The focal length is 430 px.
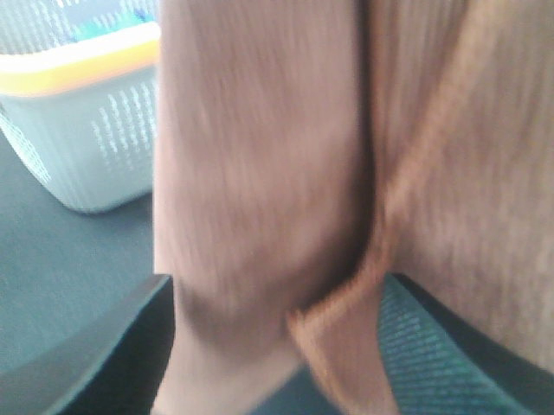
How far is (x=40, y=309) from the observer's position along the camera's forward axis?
1.231 feet

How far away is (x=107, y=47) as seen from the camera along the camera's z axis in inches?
13.51

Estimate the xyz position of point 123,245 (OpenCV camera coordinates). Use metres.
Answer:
(-0.149, 0.052, 0.420)

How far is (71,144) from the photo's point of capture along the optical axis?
1.252ft

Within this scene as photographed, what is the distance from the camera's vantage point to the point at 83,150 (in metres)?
0.394

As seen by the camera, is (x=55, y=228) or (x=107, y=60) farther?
(x=55, y=228)

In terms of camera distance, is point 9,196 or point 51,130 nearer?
point 51,130

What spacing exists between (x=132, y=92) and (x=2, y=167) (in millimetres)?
202

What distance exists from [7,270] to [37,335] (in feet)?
0.246

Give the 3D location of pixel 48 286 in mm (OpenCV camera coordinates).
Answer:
(-203, 84, 389)

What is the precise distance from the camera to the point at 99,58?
1.106 feet

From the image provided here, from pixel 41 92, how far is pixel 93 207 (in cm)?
14.9

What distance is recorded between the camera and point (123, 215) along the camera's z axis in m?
0.442

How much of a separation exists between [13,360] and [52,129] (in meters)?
0.188

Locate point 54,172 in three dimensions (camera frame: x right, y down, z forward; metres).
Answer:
(-0.207, -0.019, 0.406)

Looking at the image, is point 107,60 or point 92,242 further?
point 92,242

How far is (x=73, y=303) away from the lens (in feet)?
1.250

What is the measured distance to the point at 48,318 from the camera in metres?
0.371

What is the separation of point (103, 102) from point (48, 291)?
0.174 meters

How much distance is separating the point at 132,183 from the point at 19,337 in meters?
0.171

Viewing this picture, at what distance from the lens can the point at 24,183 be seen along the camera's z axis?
1.500ft
